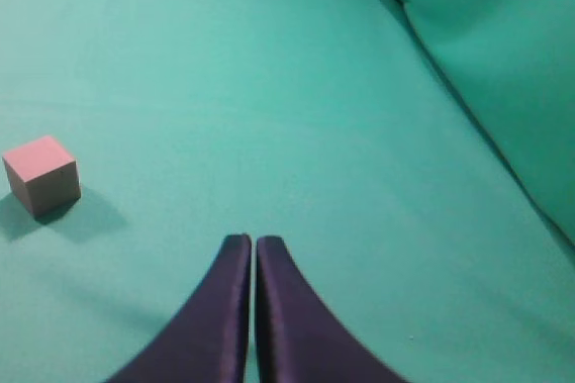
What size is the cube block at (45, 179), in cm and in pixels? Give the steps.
True size ≈ 3.9 cm
Edge pixels: (30, 143), (56, 206)
Size in the image = √((56 - 30)² + (206 - 143)²) = 68 px
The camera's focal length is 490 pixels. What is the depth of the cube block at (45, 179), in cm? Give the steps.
Distance from the camera = focal length × true size / size in the image = 490 × 3.9 / 68 = 28.1 cm
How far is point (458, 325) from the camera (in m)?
0.251
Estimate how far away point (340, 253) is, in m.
0.280
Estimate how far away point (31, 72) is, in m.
0.392
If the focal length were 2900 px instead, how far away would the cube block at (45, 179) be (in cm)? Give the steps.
Distance from the camera = focal length × true size / size in the image = 2900 × 3.9 / 68 = 166.3 cm
